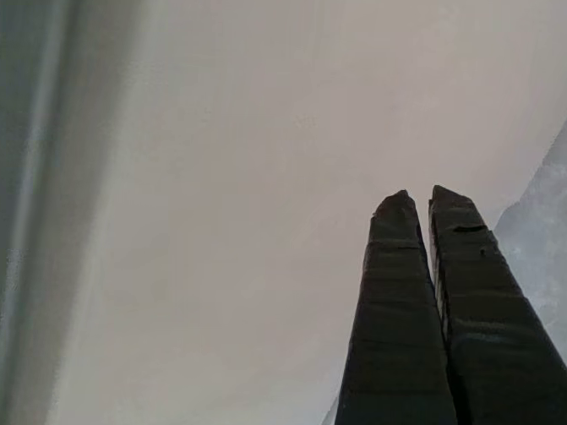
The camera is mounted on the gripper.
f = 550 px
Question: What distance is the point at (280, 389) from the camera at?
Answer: Looks like 40cm.

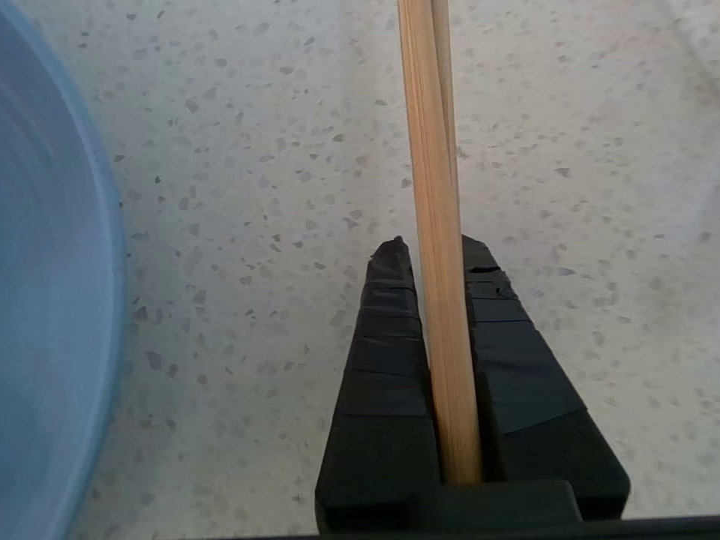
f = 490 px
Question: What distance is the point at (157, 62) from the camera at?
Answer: Looks like 14cm.

